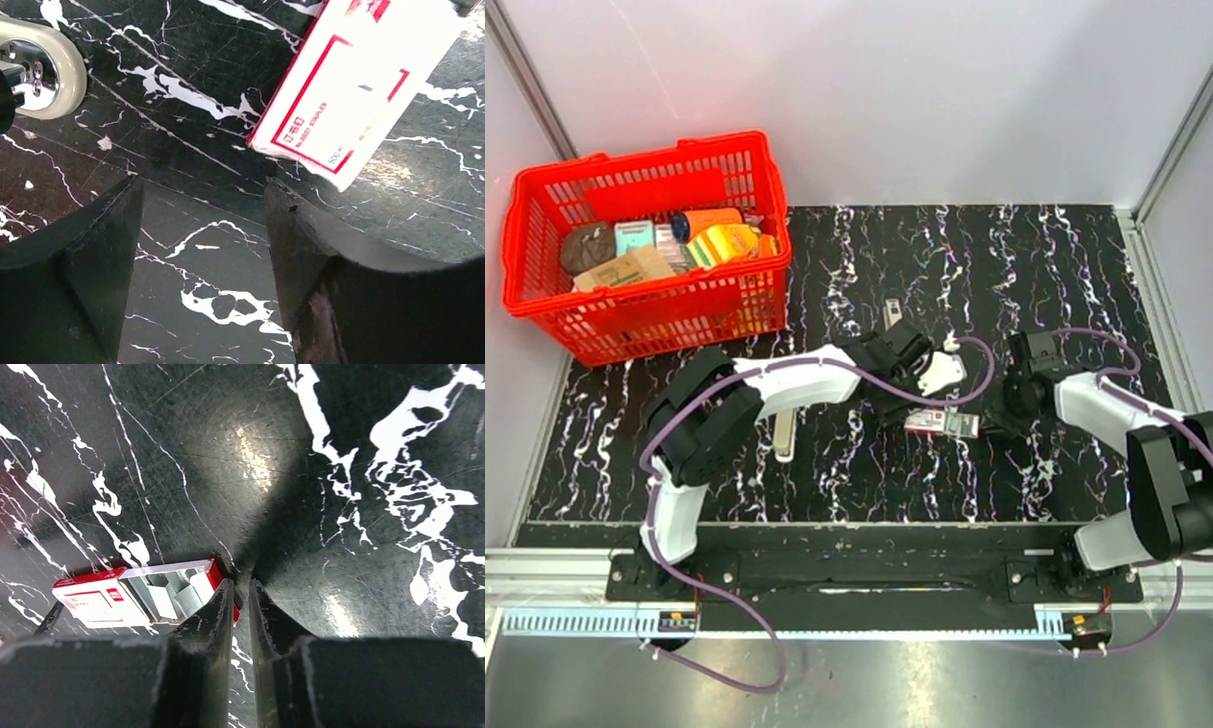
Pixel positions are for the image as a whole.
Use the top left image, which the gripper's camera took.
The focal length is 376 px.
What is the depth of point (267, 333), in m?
0.183
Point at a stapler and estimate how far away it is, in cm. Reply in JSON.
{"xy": [52, 47], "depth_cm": 14.1}
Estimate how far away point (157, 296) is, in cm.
18.8
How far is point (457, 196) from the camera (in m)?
0.139
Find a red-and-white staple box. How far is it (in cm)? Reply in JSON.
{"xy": [349, 85], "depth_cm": 12.1}
